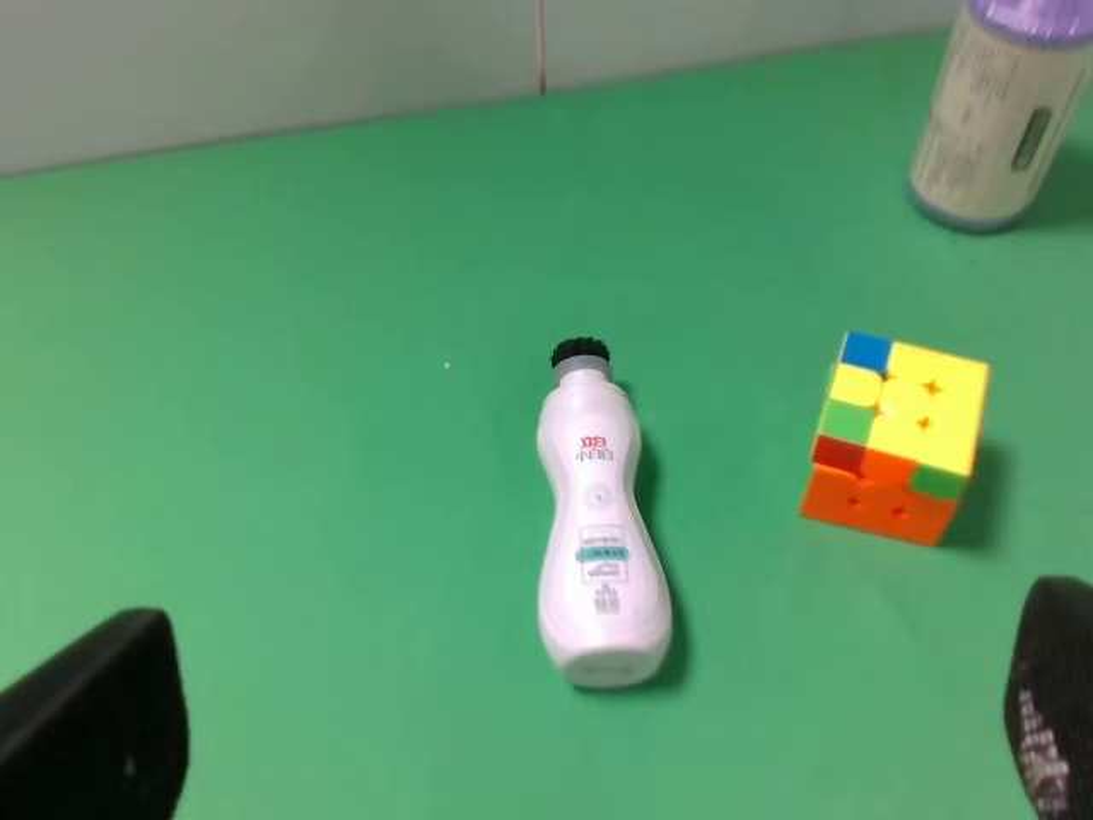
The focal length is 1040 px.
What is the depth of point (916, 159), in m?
0.456
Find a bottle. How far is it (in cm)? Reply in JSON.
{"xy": [596, 521], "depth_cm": 33.0}
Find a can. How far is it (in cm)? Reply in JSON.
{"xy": [999, 111], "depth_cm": 40.9}
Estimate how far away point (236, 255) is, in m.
0.480
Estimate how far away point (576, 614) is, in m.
0.309
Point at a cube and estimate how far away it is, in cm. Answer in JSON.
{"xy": [897, 436], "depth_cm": 31.4}
